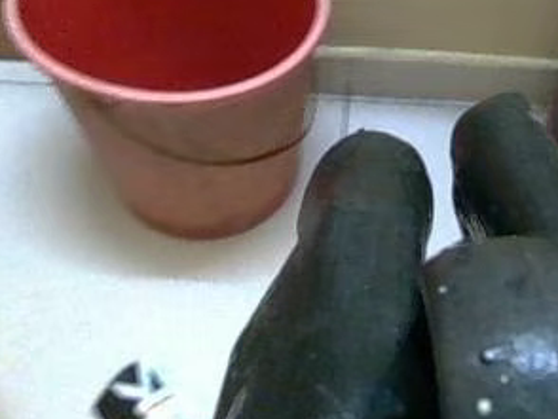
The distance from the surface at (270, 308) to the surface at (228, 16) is 32.5 inches.
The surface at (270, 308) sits 2.8 inches from the camera.
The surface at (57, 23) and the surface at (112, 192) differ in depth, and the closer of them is the surface at (57, 23).
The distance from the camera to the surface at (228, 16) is 34.0 inches.
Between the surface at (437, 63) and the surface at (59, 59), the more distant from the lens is the surface at (437, 63).
